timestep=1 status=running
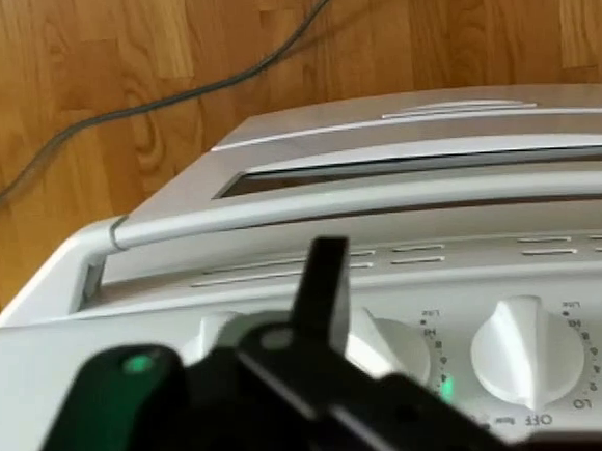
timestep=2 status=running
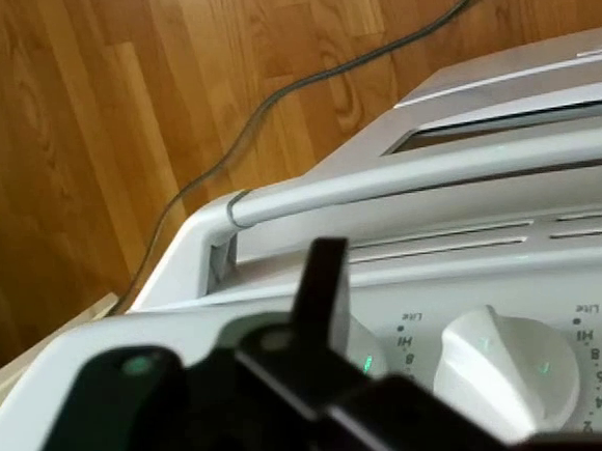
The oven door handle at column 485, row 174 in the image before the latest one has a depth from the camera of 420 mm.
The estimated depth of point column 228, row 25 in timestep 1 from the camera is 1227 mm.
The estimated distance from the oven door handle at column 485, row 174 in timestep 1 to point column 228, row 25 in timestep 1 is 885 mm.
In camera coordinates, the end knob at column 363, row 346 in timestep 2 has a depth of 290 mm.
